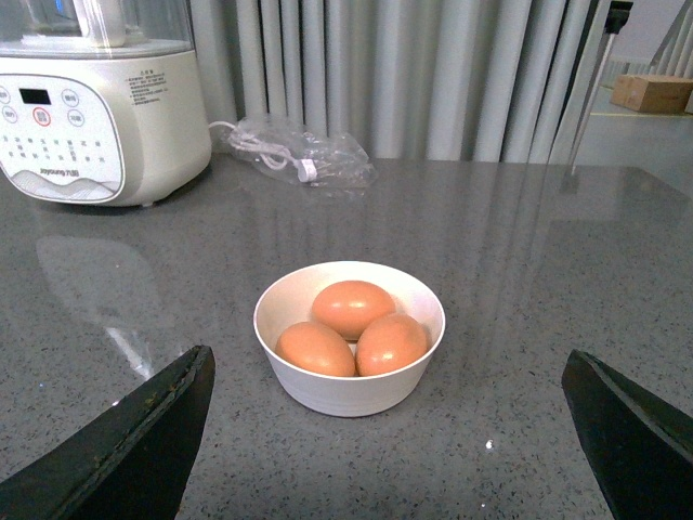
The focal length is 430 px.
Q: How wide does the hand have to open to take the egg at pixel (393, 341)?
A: Approximately 46 mm.
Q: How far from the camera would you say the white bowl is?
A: Around 297 mm.
